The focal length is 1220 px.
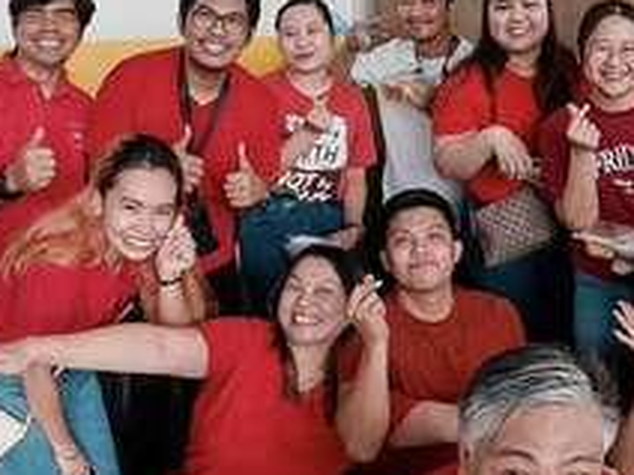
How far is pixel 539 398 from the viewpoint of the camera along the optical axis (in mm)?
1977

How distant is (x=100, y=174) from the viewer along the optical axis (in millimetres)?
3150

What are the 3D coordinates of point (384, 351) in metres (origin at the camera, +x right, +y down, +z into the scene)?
(0.15, 0.26, 2.82)

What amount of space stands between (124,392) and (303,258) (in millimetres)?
969

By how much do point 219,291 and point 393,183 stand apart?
83 cm

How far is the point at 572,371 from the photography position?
2.04 meters

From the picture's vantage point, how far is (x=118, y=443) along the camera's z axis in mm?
3637

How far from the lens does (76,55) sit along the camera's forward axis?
4448mm

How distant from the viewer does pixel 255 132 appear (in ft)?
12.4

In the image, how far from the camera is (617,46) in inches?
136

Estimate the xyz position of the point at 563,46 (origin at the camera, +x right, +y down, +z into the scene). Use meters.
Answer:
(0.86, -0.67, 4.24)

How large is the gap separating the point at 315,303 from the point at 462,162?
1.02 metres

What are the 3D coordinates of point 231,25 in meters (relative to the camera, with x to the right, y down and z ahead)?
(-0.23, -0.61, 3.67)

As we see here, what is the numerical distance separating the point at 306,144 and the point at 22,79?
0.81 m

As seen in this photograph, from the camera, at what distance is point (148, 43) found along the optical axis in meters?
4.66

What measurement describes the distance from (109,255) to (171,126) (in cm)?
64

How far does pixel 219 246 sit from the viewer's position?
373cm
